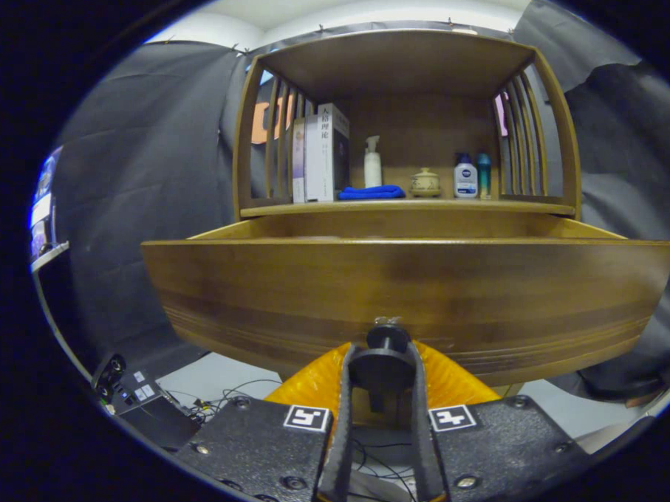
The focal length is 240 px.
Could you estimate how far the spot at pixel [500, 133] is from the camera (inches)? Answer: 17.3 in.
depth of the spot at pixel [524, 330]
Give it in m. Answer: 0.111 m.
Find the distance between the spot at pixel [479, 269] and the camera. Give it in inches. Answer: 4.4 in.
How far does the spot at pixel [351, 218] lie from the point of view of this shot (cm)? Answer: 36.6 cm.
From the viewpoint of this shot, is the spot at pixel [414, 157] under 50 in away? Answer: Yes.
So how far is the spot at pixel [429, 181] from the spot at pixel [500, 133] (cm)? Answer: 27.6 cm.
